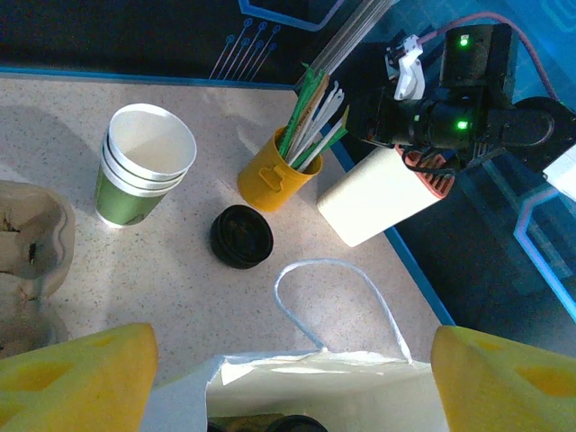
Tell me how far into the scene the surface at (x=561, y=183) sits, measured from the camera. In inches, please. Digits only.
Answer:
13.0
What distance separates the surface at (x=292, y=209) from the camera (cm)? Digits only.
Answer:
63.9
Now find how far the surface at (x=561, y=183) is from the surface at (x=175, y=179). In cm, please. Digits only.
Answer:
37.8
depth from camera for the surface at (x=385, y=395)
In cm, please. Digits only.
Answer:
30.1
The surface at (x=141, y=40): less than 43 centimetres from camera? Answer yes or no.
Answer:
no
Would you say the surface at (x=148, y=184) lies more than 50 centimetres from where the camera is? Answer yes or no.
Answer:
no
